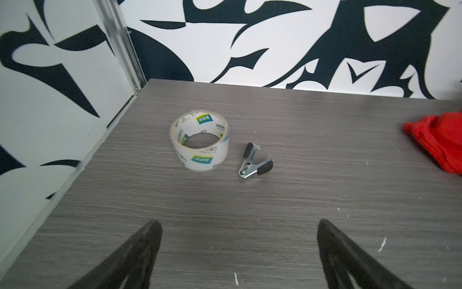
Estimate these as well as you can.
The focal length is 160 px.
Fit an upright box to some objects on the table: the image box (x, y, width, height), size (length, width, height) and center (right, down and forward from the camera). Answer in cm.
1. clear tape roll: [170, 110, 59, 61]; [8.9, 8.9, 5.0]; [-4.9, -0.5, 26.8] cm
2. metal spring clamp: [239, 143, 34, 36]; [5.1, 4.3, 2.7]; [3.4, 2.7, 25.8] cm

